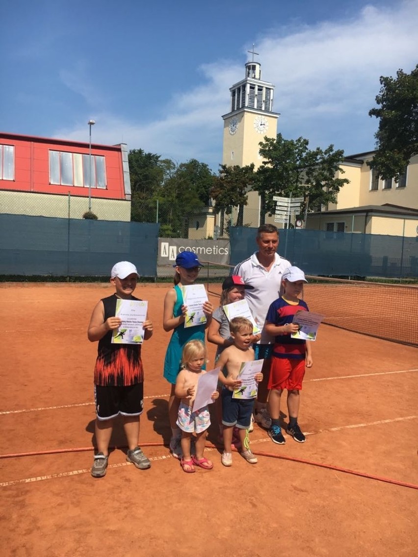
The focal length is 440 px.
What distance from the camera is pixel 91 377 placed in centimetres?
618

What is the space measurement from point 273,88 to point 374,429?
78974 millimetres

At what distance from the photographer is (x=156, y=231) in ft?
59.7

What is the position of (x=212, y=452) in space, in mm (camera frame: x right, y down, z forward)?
(29, 1609, 4102)

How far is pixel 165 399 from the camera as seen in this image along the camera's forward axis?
5504 mm

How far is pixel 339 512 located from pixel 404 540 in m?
0.45

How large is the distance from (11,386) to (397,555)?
4.71 meters

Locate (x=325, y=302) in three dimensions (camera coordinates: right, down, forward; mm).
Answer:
(4015, 823, 15383)

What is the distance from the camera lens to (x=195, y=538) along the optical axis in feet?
9.43

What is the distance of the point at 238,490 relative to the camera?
3.46 metres

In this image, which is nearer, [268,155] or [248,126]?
[268,155]

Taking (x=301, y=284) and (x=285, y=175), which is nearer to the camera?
(x=301, y=284)

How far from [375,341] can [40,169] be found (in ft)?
67.5

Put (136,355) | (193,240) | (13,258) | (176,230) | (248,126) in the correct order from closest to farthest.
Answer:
(136,355) → (13,258) → (193,240) → (176,230) → (248,126)

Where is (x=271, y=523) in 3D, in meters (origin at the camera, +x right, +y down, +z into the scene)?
(0.43, 1.69, 3.06)

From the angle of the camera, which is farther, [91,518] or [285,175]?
[285,175]

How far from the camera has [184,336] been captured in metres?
4.00

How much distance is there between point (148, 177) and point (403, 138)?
44679mm

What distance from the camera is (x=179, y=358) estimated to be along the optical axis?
3982 millimetres

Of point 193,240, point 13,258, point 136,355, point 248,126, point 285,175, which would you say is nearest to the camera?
point 136,355

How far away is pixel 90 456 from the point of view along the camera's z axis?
155 inches

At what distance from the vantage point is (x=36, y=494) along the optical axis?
3303mm

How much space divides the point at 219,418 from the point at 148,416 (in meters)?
0.96
